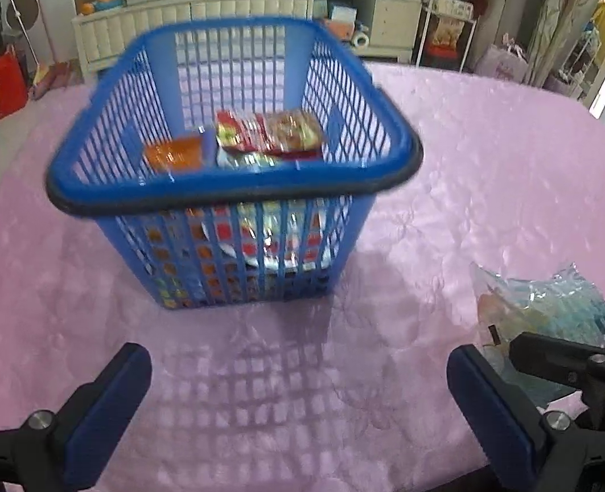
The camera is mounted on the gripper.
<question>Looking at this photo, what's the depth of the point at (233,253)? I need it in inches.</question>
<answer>7.2 inches</answer>
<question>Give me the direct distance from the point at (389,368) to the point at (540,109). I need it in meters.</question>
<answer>0.638 meters</answer>
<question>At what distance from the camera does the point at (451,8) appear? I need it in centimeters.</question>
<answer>134.4 centimeters</answer>
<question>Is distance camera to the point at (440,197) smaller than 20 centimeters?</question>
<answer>no</answer>
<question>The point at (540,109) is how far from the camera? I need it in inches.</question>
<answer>21.3 inches</answer>
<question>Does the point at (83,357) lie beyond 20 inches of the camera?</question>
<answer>no</answer>
